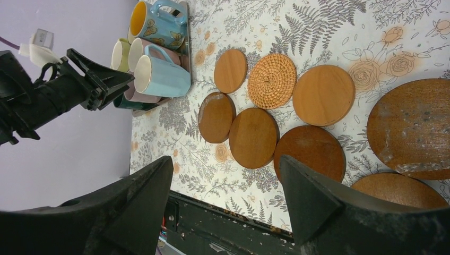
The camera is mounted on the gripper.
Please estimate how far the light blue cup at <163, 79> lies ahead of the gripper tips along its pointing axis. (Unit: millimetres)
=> 315
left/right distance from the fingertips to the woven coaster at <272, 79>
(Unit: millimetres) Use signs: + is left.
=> -78
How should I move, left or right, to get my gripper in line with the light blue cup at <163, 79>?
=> left
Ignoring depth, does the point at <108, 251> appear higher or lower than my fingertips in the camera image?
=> Lower
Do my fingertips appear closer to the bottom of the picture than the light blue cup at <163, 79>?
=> Yes
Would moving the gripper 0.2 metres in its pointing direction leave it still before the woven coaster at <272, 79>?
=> Yes
